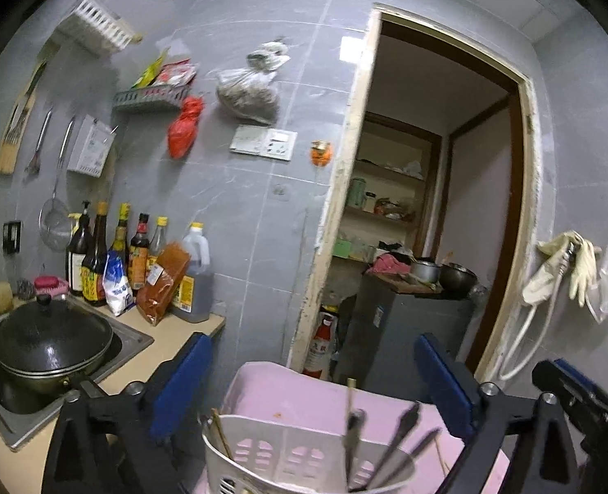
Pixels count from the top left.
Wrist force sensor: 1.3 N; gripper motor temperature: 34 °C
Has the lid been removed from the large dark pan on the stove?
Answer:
No, the lid is on the pan.
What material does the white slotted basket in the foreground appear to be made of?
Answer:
The basket appears to be made of plastic.
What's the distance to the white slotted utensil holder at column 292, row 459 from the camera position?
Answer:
about 0.189 meters
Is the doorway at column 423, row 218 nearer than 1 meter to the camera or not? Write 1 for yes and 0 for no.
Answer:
0
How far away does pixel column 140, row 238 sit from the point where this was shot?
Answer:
about 0.624 meters
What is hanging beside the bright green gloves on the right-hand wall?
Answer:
The gloves are cream-coloured, not green; a pale hose hangs beside them.
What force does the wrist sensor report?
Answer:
1.3 N
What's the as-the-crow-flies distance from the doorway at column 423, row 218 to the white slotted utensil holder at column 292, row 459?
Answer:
about 1.947 meters
